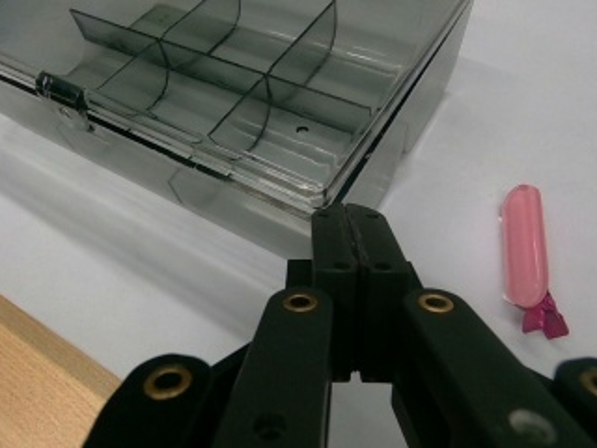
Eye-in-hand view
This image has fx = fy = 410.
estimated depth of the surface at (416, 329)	6.4 centimeters
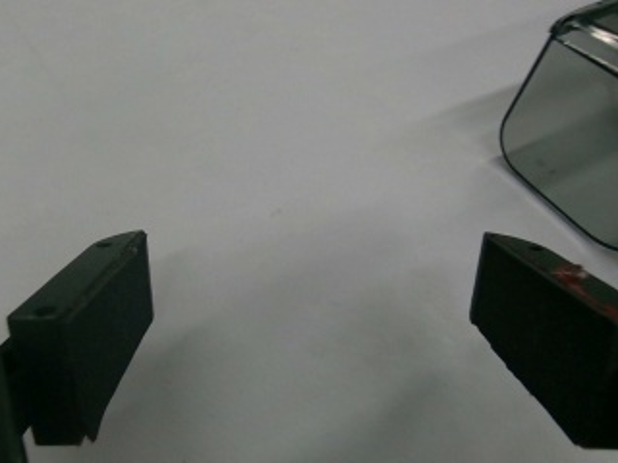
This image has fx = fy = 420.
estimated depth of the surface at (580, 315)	7.7 centimeters
